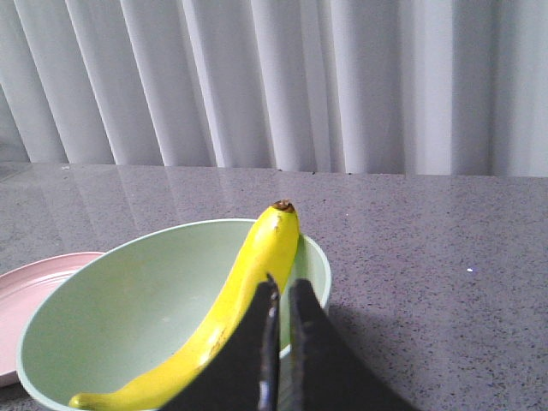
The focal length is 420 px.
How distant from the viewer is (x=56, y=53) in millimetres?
857

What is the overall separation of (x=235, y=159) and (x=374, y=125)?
0.28m

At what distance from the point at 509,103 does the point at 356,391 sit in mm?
616

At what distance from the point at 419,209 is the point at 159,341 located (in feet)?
1.16

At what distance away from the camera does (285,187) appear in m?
0.68

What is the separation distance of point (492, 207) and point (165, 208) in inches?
18.33

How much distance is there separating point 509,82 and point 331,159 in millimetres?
284

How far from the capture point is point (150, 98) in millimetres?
816

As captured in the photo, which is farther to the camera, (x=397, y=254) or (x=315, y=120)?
(x=315, y=120)

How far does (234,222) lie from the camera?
354 mm

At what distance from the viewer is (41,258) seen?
0.57m

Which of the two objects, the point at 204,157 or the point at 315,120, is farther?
the point at 204,157

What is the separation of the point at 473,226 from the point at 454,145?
0.17 metres

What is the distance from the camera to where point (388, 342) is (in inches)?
13.15

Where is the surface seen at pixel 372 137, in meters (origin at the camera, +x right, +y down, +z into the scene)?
(0.151, -0.094, 0.668)

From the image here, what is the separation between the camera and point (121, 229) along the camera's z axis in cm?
62.2

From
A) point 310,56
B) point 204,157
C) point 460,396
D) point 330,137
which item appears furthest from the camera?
point 204,157

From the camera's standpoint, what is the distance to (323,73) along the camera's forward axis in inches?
26.02

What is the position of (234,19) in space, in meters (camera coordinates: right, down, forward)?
(-0.069, -0.284, 0.676)

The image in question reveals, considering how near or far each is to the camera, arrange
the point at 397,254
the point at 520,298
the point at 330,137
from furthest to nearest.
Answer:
the point at 330,137
the point at 397,254
the point at 520,298

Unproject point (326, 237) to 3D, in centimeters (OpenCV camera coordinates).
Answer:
(6.0, 5.0, 50.6)

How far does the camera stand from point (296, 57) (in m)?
0.67
